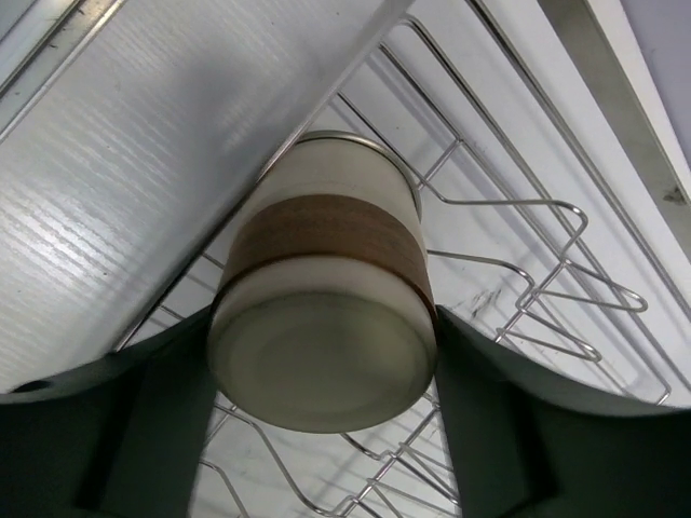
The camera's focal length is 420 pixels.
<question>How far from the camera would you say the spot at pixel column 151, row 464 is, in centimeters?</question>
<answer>9.2 centimeters</answer>
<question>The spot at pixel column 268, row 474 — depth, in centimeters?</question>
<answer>26.7 centimeters</answer>
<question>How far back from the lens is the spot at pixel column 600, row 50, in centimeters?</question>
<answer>23.8 centimeters</answer>
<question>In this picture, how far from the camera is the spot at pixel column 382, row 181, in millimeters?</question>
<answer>160 millimeters</answer>
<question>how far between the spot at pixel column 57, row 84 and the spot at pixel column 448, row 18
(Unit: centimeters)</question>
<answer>17.6 centimeters</answer>
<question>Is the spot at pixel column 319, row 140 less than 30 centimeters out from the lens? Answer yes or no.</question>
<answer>Yes</answer>
